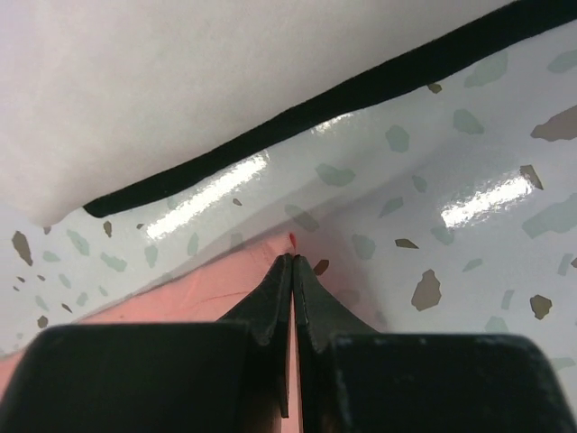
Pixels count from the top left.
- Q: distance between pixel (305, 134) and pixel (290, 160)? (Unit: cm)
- 1.4 cm
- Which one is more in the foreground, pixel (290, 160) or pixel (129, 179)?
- pixel (129, 179)
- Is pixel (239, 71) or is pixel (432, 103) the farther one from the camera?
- pixel (432, 103)
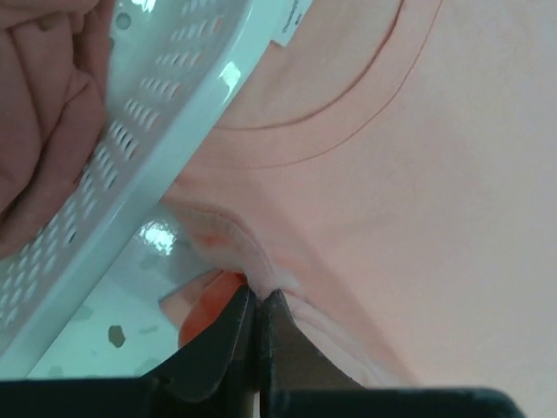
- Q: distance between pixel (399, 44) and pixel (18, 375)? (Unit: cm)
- 21.6 cm
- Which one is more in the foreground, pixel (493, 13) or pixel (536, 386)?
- pixel (493, 13)
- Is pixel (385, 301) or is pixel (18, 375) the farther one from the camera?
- pixel (385, 301)
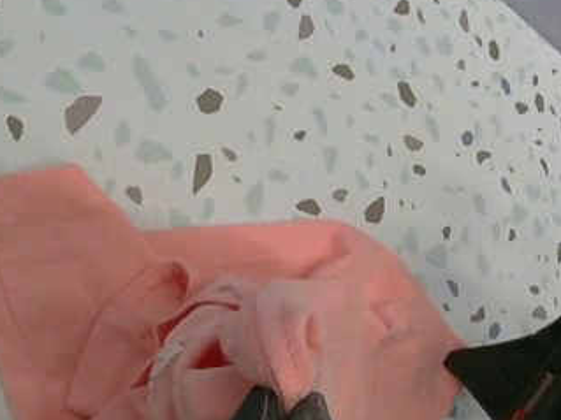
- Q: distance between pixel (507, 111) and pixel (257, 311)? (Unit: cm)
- 51.3 cm
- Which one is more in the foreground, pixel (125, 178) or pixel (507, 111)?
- pixel (125, 178)
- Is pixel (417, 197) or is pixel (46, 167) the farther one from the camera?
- pixel (417, 197)
